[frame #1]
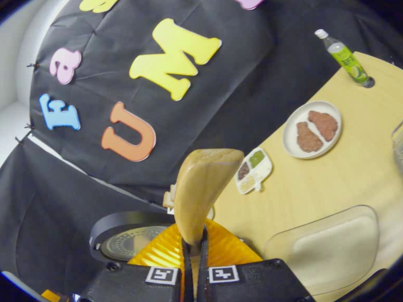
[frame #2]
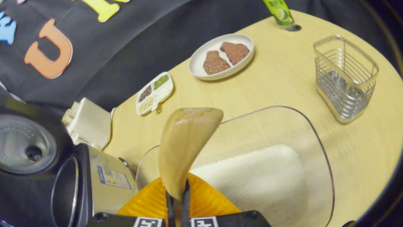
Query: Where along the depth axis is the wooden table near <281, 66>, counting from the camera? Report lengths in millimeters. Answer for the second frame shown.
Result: Roughly 300 millimeters from the viewpoint.
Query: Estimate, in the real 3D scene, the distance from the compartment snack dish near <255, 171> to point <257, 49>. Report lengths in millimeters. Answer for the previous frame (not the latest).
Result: Approximately 517 millimeters.
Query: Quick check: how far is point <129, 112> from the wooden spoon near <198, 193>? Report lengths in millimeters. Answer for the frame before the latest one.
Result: My estimate is 732 millimeters.
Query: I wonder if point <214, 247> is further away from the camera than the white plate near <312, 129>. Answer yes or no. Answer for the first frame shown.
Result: No.
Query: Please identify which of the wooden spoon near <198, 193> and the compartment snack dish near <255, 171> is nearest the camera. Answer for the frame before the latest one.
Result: The wooden spoon, by the look of it.
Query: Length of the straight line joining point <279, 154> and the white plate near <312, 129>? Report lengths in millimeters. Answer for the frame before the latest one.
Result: Somewhere around 151 millimeters.
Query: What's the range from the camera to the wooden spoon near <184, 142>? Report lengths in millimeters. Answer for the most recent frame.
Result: That's 88 millimeters.
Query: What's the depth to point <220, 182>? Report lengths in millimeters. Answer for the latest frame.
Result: 232 millimeters or so.
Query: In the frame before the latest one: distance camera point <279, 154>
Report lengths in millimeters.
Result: 525 millimeters.
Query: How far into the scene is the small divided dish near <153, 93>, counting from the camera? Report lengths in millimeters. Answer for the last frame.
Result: Depth: 496 millimeters.
